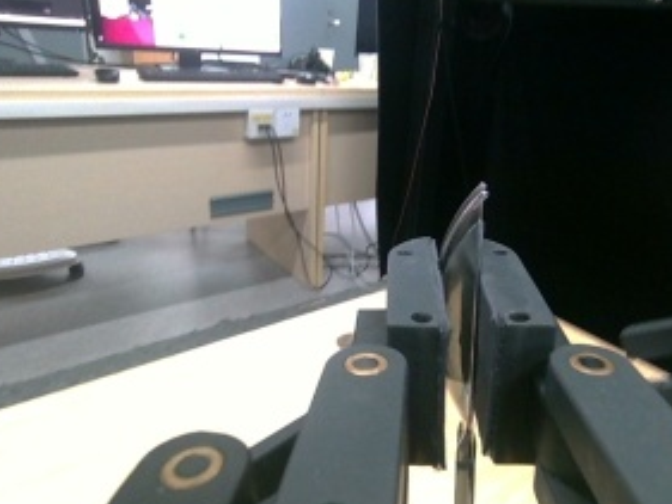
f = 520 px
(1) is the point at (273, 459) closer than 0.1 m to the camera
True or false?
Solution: True.
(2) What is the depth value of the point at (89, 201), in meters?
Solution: I'd estimate 1.46 m.
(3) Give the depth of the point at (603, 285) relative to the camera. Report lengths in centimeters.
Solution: Somewhere near 134 cm.
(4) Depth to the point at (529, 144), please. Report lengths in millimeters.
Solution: That's 1464 mm.
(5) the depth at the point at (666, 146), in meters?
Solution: That's 1.12 m.
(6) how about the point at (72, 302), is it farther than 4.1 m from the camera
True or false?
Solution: False.
